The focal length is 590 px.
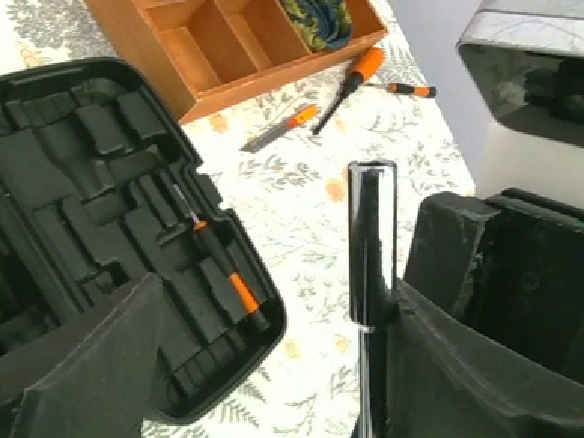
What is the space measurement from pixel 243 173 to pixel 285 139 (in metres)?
0.08

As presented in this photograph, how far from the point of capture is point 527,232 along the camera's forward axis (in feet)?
0.51

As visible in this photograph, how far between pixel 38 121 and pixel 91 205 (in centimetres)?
7.1

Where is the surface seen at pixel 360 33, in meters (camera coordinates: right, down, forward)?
(0.082, -0.223, 0.705)

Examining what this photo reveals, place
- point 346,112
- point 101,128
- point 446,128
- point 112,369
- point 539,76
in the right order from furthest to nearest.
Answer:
point 446,128, point 346,112, point 101,128, point 539,76, point 112,369

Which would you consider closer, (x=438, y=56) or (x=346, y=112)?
(x=346, y=112)

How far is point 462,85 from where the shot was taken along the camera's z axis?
832mm

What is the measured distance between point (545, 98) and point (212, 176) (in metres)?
0.38

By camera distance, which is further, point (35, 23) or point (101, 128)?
point (35, 23)

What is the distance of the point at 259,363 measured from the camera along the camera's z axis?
0.42 m

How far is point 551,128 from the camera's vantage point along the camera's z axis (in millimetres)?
151

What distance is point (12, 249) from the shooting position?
1.099 ft

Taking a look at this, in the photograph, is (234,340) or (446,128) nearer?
(234,340)

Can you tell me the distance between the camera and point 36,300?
0.34 metres

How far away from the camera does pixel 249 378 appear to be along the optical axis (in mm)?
444

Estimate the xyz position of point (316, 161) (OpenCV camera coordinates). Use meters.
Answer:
(0.025, -0.058, 0.596)

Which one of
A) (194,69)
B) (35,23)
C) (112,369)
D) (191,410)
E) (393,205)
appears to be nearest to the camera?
(112,369)

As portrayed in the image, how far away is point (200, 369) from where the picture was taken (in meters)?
0.41

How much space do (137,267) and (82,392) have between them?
1.032 ft

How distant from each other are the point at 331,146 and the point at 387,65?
0.687 ft

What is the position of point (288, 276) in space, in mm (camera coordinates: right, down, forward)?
(-3, 50, 511)

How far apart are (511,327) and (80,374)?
119 millimetres

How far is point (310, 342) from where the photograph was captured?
1.636 feet
